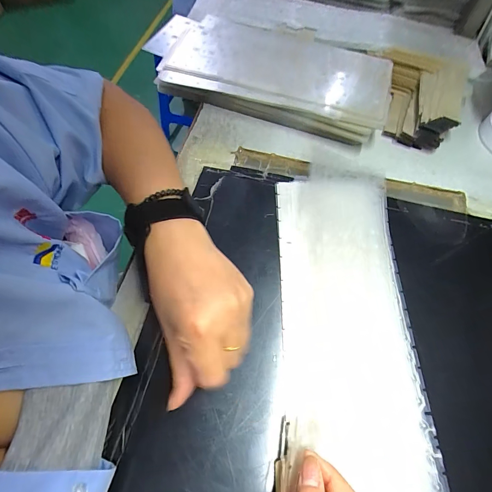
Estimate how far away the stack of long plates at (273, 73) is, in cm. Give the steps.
Edge pixels: (170, 48), (389, 109)
Real span: about 33.5 cm
Span in the image = sqrt((389 - 170)^2 + (109 - 48)^2) = 227 px
Focal length: about 310 px
Distance from the camera = focal length * real span / span in the image = 310 * 33.5 / 227 = 45.7 cm
